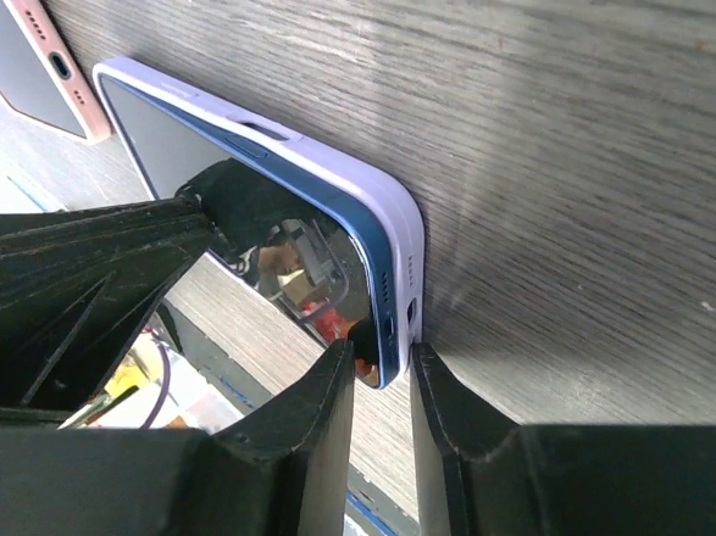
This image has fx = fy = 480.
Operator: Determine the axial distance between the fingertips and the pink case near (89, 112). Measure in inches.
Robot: about 4.9 in
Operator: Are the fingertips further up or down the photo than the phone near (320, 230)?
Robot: down
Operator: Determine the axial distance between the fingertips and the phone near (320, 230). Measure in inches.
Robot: about 0.3 in
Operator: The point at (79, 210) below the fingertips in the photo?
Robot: no
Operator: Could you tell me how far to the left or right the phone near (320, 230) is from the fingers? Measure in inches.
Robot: left 0.6 in
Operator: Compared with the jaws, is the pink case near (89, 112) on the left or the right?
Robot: left
